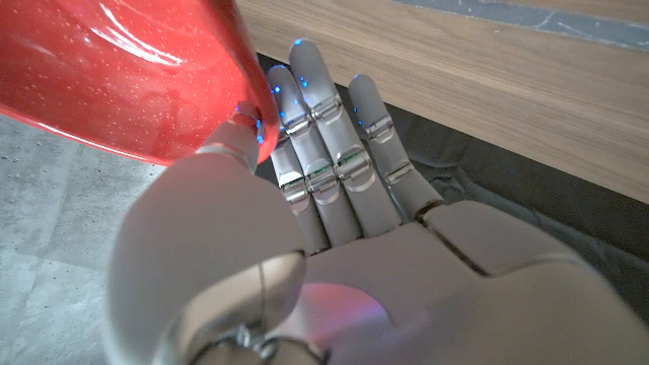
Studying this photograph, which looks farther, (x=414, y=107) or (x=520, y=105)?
(x=414, y=107)

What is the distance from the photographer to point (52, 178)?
59.8 centimetres

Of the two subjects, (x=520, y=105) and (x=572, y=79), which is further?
(x=520, y=105)

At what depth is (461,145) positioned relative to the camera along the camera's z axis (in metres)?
0.40

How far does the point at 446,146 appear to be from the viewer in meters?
0.41

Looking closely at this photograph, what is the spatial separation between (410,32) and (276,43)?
321 millimetres

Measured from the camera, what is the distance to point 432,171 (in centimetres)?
41.8

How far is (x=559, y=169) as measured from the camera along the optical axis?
1.141 feet

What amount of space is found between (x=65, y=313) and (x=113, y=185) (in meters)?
0.47

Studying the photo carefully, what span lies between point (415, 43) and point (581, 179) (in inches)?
12.79

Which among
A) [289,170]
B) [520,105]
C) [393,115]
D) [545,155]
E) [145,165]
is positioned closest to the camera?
[289,170]

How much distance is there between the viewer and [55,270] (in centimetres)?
69.7

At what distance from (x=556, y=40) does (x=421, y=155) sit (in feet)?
0.85

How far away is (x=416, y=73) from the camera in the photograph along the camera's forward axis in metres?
0.31

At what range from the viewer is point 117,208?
0.75 m

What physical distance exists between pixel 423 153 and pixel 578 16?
278mm

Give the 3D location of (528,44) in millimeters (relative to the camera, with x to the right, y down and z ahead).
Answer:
(176, -112, 190)

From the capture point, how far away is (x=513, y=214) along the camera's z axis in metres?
0.36

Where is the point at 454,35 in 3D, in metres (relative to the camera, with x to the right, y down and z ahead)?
(0.132, -0.137, 0.220)

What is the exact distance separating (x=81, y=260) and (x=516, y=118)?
1.17 metres

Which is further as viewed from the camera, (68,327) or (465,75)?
(68,327)

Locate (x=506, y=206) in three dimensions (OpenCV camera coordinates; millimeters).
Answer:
(306, 27, 369)

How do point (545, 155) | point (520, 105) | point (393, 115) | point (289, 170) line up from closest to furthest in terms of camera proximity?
point (289, 170) < point (520, 105) < point (545, 155) < point (393, 115)
